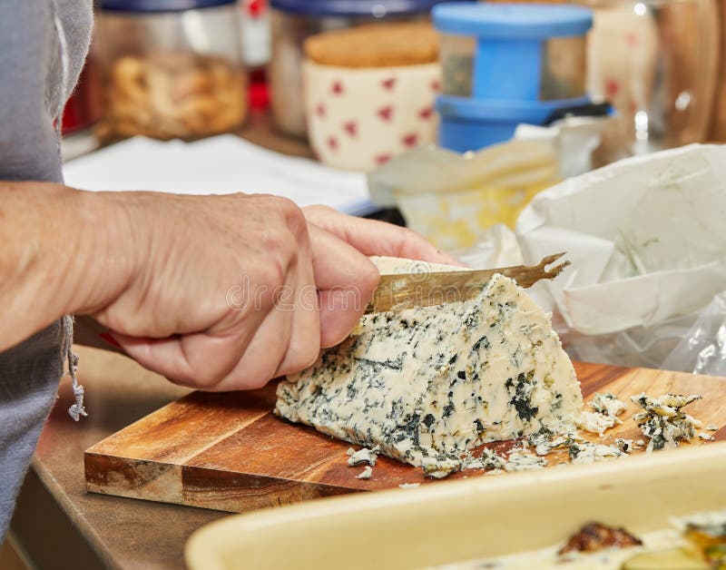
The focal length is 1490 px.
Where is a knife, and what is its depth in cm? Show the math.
Location: (451, 284)
Endpoints: (371, 299), (569, 264)
Size in pixels = sqrt((569 - 371)^2 + (299 - 264)^2) = 201 px
Real size: about 10.5 cm
Distance from the camera = focal length * real size / size in pixels = 1490 * 10.5 / 201 = 77.8 cm
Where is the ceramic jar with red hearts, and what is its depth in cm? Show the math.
Location: (370, 93)
Endpoints: (325, 162), (417, 24)
Size in pixels = sqrt((417 - 325)^2 + (162 - 24)^2) = 166 px
Real size: about 12.8 cm
Distance from the camera = focal length * real size / size in pixels = 1490 * 12.8 / 166 = 114.9 cm
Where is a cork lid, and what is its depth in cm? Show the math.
Location: (376, 45)
Endpoints: (305, 50), (437, 42)
Size in pixels = sqrt((437 - 305)^2 + (50 - 42)^2) = 132 px
Real size: about 10.2 cm
Distance from the camera = focal length * real size / size in pixels = 1490 * 10.2 / 132 = 115.1 cm
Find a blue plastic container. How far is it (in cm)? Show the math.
Location: (491, 119)
Endpoints: (440, 128), (589, 103)
Size in pixels = sqrt((589 - 440)^2 + (128 - 103)^2) = 151 px
Real size: about 10.5 cm
Distance from the camera = focal length * real size / size in pixels = 1490 * 10.5 / 151 = 103.6 cm
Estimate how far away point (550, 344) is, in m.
0.775
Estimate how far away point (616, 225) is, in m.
0.884
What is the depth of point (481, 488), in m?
0.622
